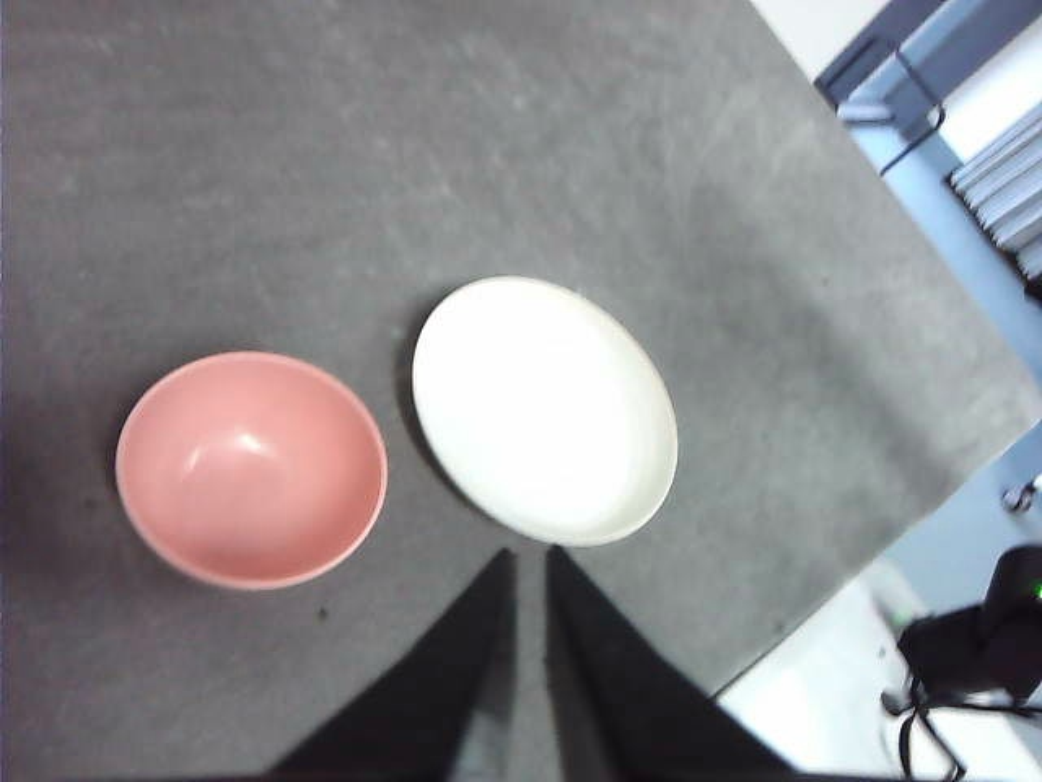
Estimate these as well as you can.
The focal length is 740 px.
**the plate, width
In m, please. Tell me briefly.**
0.202 m

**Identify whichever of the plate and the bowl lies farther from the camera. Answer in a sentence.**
The plate is further.

